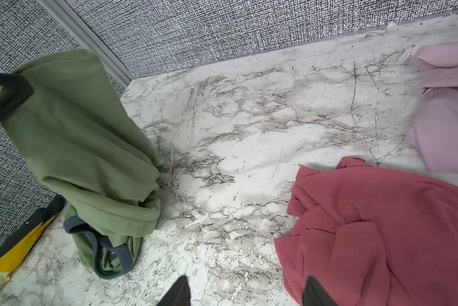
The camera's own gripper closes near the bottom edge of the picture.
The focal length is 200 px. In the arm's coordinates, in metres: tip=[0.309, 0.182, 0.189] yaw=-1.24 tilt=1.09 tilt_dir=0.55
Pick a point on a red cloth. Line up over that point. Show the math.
Red cloth: pixel (428, 265)
Spot straight below the gripper: (304, 303)
Error right in the image ≈ 0.116 m
Error up in the image ≈ 0.021 m
Image right, in the arm's axes = (cos(yaw), sin(yaw)) = (cos(-1.24), sin(-1.24)) = (0.325, -0.946)
Image up, in the arm's axes = (-sin(yaw), cos(yaw)) = (0.946, 0.325)
Move = error right · image right + error up · image up = 0.116 · (0.325, -0.946) + 0.021 · (0.946, 0.325) = (0.058, -0.103) m
Target = tip + move = (0.309, 0.182) + (0.058, -0.103) = (0.367, 0.079) m
Length of the move = √(0.058² + (-0.103)²) = 0.118 m
Lined up already (within 0.02 m)? 0.118 ≥ 0.02, so no
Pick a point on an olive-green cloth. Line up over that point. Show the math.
Olive-green cloth: pixel (85, 149)
Spot straight below the gripper: (304, 303)
Error right in the image ≈ -0.213 m
Error up in the image ≈ 0.150 m
Image right, in the arm's axes = (cos(yaw), sin(yaw)) = (cos(-1.24), sin(-1.24)) = (0.325, -0.946)
Image up, in the arm's axes = (-sin(yaw), cos(yaw)) = (0.946, 0.325)
Move = error right · image right + error up · image up = -0.213 · (0.325, -0.946) + 0.150 · (0.946, 0.325) = (0.073, 0.250) m
Target = tip + move = (0.309, 0.182) + (0.073, 0.250) = (0.382, 0.432) m
Length of the move = √(0.073² + 0.250²) = 0.260 m
Lined up already (within 0.02 m)? 0.260 ≥ 0.02, so no
